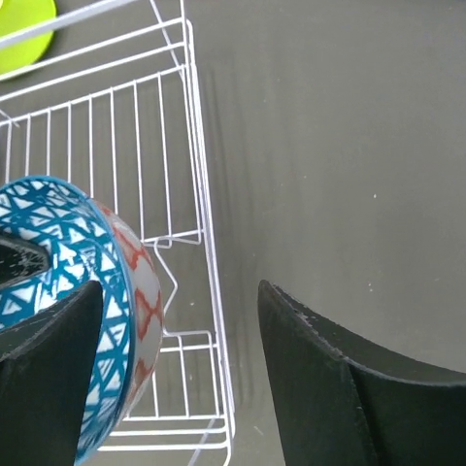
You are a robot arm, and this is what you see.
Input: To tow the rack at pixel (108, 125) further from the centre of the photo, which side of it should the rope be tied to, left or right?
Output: Left
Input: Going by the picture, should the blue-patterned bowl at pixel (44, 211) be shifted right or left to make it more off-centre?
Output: Left
